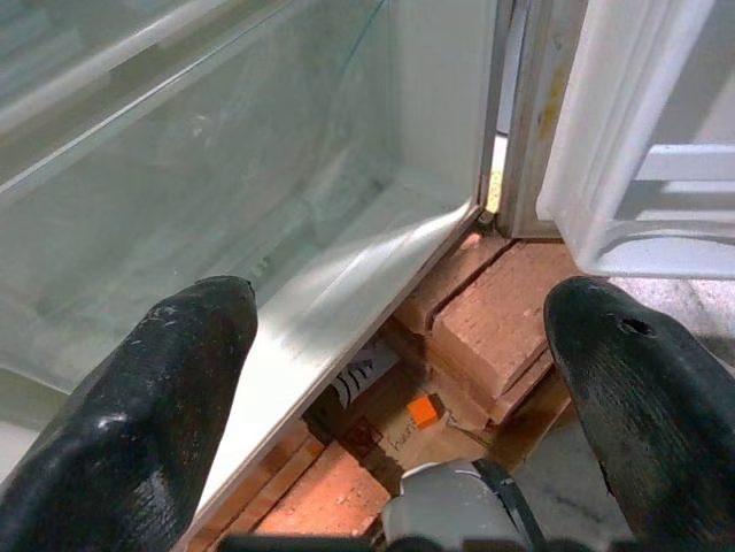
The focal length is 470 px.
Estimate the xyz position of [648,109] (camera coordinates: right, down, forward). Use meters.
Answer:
(0.164, -0.098, 0.276)

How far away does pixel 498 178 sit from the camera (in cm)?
44.2

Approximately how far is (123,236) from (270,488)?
0.298 metres

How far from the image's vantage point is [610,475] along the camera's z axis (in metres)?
0.080

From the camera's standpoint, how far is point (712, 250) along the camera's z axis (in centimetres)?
37.2

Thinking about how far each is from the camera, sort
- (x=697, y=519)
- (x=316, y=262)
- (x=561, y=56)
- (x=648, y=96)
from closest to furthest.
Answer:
1. (x=697, y=519)
2. (x=648, y=96)
3. (x=561, y=56)
4. (x=316, y=262)

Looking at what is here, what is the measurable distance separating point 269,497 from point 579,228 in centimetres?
39.2

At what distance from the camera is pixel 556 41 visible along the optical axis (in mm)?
314

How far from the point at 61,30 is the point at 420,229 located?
1.041 ft

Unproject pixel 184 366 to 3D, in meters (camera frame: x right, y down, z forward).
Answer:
(-0.027, 0.013, 0.067)

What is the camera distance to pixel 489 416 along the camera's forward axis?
0.523 m

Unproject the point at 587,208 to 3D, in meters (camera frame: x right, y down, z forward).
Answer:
(0.173, -0.053, 0.374)

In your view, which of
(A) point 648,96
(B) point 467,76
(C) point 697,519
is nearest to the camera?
(C) point 697,519

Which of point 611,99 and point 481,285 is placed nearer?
point 611,99

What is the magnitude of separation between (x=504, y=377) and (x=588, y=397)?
367 millimetres

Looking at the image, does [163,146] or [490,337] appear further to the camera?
[490,337]

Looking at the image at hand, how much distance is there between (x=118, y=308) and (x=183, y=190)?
0.091 metres

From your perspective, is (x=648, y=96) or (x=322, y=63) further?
(x=322, y=63)

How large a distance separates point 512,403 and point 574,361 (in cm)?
42.7

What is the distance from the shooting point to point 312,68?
1.116 feet

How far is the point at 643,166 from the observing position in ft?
0.981

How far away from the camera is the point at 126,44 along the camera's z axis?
0.223m

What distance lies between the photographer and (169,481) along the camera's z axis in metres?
0.066
